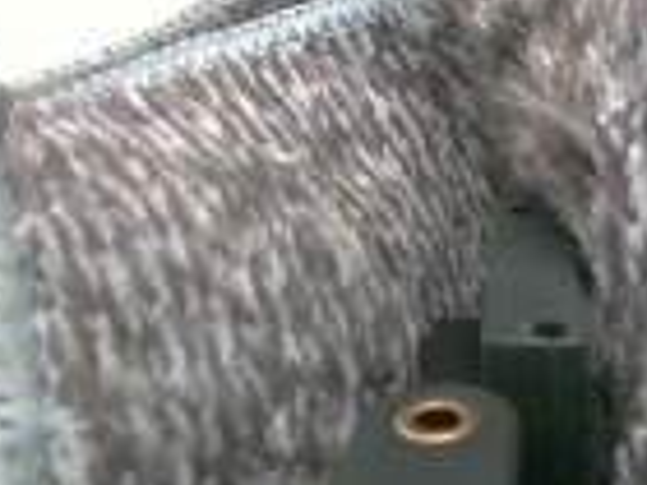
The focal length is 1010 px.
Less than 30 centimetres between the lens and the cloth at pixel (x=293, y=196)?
Yes.
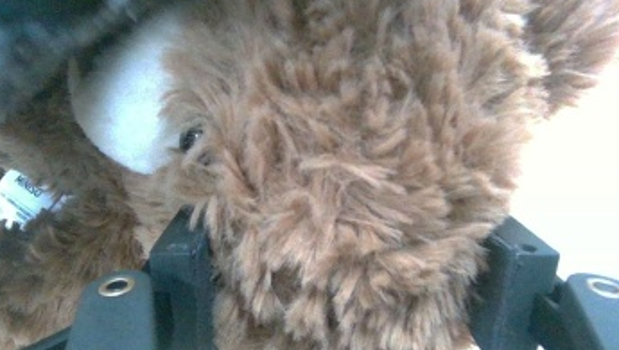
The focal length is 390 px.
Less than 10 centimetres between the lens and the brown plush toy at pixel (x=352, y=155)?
Yes.
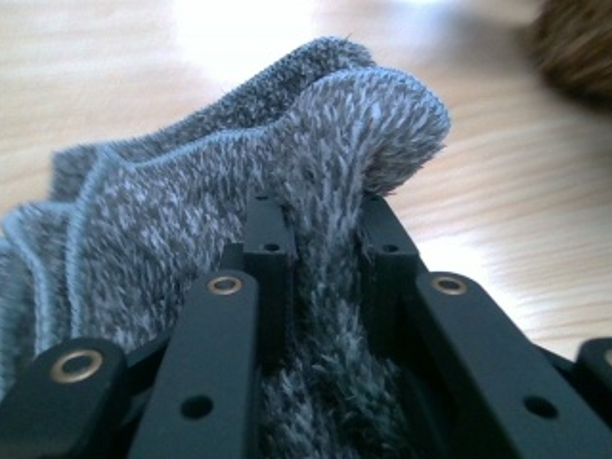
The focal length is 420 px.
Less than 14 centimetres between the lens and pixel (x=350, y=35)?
No.
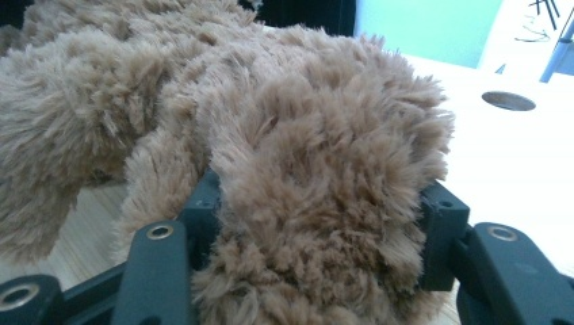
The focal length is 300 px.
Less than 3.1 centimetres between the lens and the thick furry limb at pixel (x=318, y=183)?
No.
